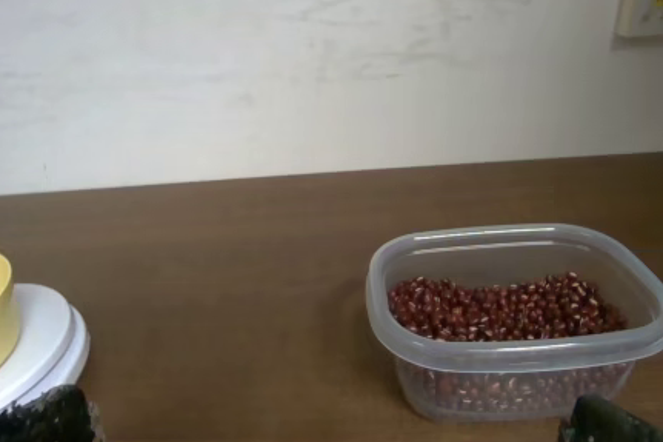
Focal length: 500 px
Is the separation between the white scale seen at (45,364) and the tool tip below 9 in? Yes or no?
no

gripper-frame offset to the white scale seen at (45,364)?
left by 7.1 in, down by 5.2 in, forward by 6.9 in

